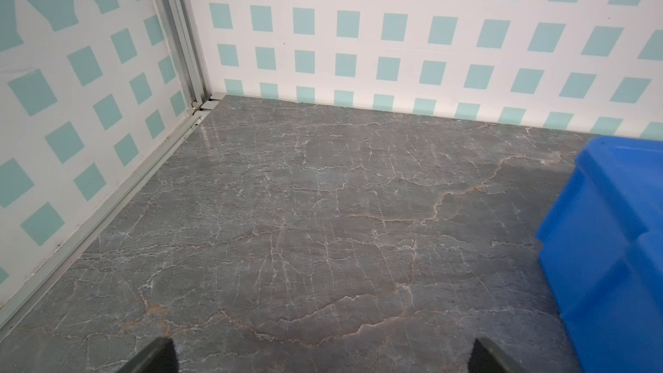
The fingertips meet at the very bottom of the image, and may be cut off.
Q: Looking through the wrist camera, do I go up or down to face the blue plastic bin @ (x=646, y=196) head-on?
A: To point right at the blue plastic bin, the image-frame shift for the gripper is up.
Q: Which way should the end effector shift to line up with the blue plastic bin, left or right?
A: The blue plastic bin is positioned to the gripper's right.
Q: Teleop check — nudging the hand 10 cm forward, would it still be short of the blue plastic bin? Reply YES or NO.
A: NO
